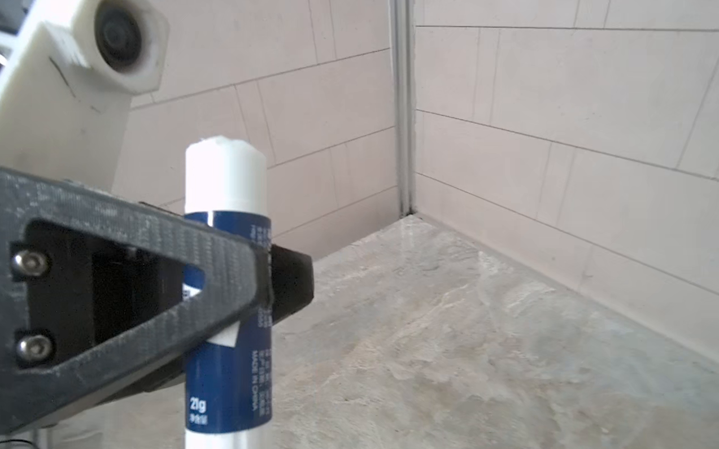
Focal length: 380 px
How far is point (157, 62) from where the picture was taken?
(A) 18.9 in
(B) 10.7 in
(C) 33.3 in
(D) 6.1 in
(D)
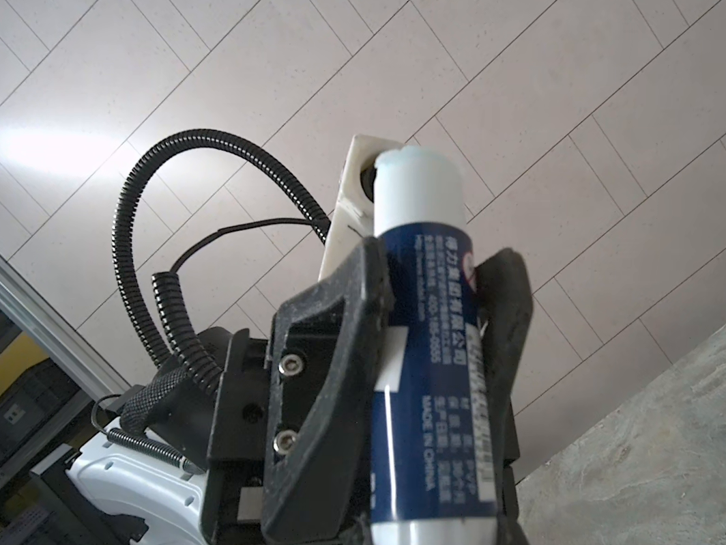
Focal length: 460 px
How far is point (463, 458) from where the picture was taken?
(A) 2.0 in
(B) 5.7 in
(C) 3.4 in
(C)
